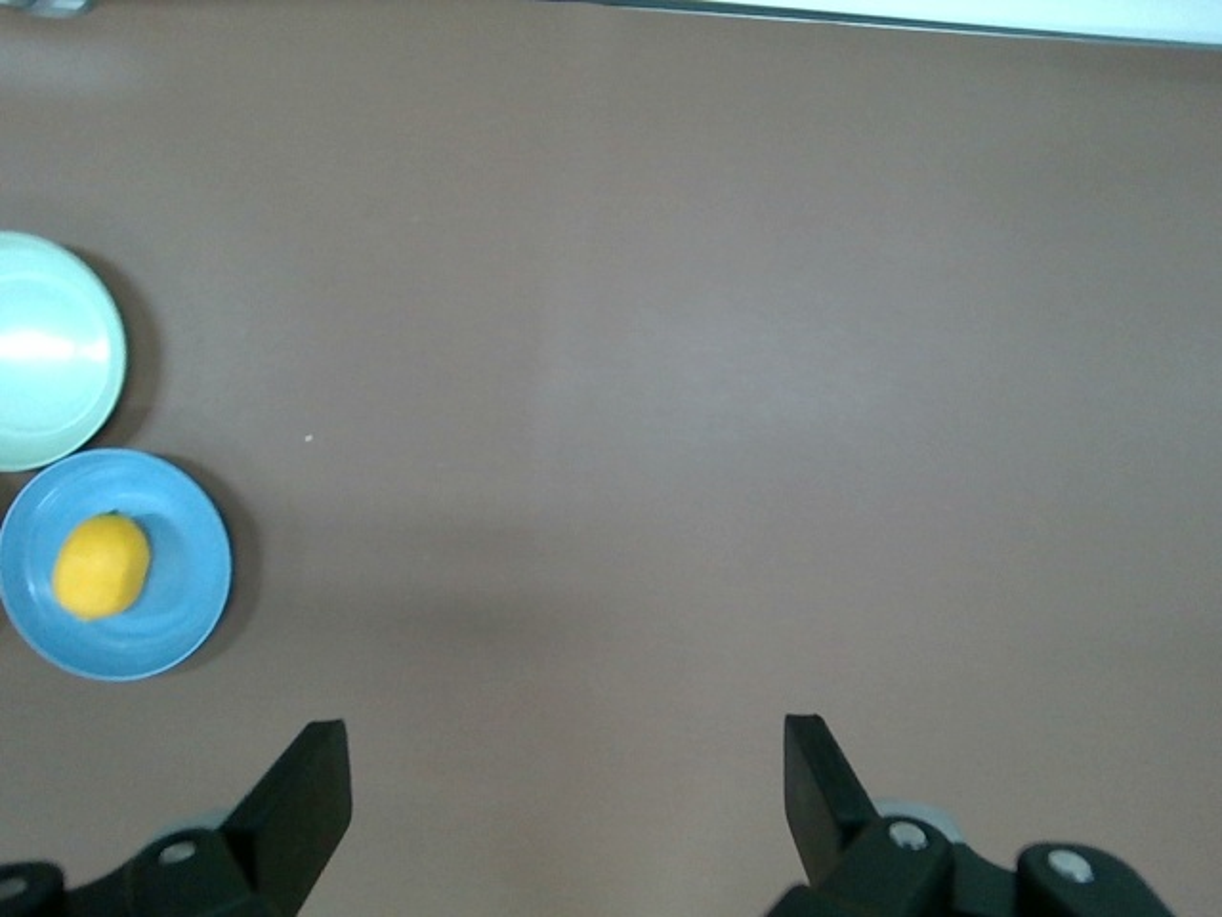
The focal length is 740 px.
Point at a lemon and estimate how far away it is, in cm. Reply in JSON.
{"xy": [102, 566], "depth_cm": 58.5}
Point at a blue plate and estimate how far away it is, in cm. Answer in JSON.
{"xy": [182, 581], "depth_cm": 63.8}
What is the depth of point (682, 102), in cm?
62.3
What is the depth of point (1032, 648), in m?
0.647
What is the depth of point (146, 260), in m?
0.634
